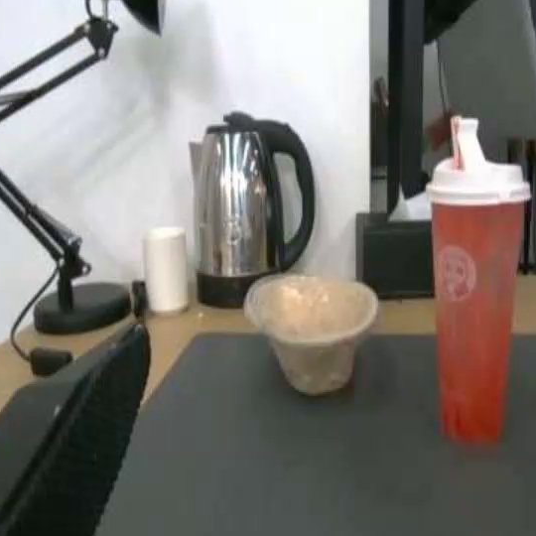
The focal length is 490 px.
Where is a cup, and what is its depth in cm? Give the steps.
Pixel: (163, 245)
Opposite edges: (144, 271), (187, 269)
Size in the image = sqrt((187 - 144)^2 + (271 - 269)^2) = 43 px
Actual size: about 6.6 cm
Depth = focal length * actual size / size in the image = 490 * 6.6 / 43 = 75.2 cm
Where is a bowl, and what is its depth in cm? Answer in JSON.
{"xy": [295, 307], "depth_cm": 64.4}
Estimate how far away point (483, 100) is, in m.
1.998
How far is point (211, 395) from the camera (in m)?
0.547
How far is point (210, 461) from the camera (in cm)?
43.7
